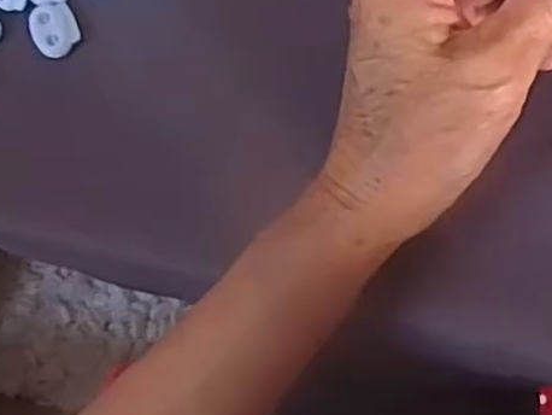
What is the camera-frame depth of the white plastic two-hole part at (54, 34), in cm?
31.4
